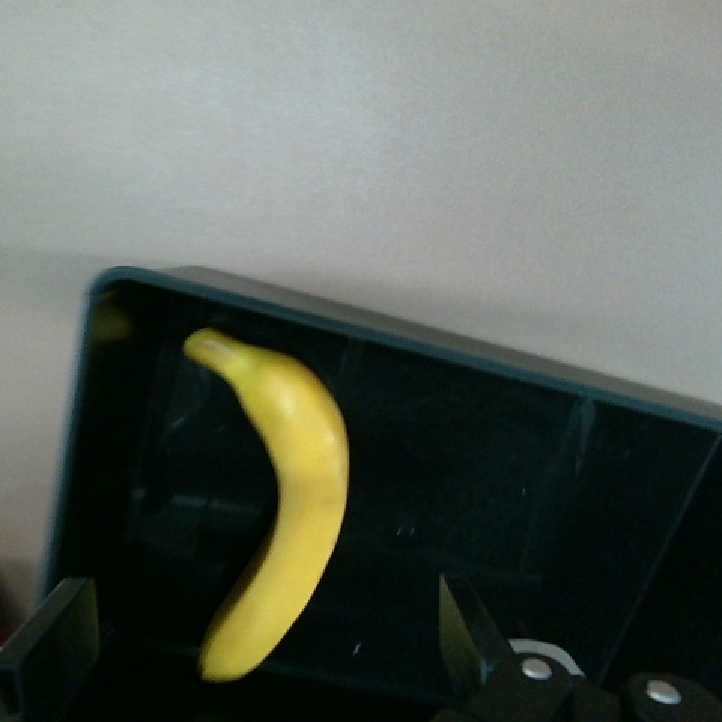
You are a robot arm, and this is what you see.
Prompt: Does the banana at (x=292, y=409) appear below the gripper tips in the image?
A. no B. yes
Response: A

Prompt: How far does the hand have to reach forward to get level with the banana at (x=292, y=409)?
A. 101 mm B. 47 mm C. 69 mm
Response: A

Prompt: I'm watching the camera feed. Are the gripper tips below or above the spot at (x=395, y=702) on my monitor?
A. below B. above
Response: B

